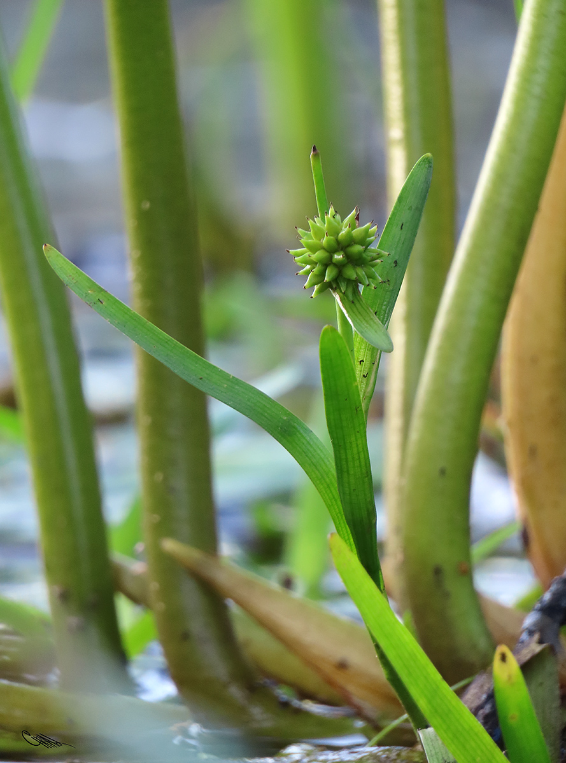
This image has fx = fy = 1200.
**What is the depth value of the long blade-like leaf near (x=213, y=384)? Give it in inches.**
5.4

**Camera distance of the green leaf sheath near (x=354, y=472)? Give it in inches.**
5.5

**Pixel (x=437, y=484) vs pixel (x=382, y=622), which is nearer the lens?**
pixel (x=382, y=622)

**In this picture, how far from the camera is pixel (x=190, y=425)? Give it in inches.**
7.9

**Let me know the depth of pixel (x=204, y=459). Give it in inches.**
8.0

**Distance between pixel (x=204, y=459) and the green leaf sheath near (x=354, y=472) please
Give it in inches.**
2.7

